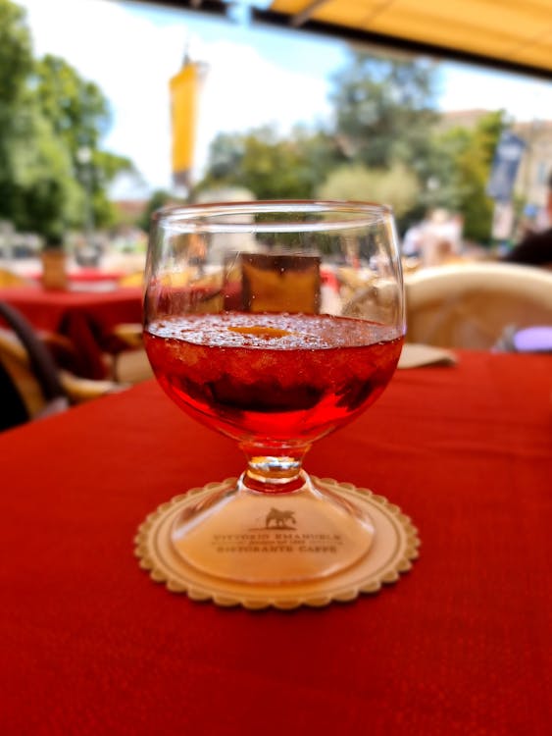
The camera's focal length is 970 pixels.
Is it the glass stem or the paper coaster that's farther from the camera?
the glass stem

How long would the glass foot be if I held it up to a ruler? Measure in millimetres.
approximately 63 millimeters

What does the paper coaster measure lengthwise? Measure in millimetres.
approximately 82 millimeters

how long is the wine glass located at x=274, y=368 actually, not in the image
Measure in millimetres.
approximately 118 millimeters

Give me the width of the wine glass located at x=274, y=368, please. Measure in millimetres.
approximately 75 millimeters

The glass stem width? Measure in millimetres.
approximately 19 millimeters

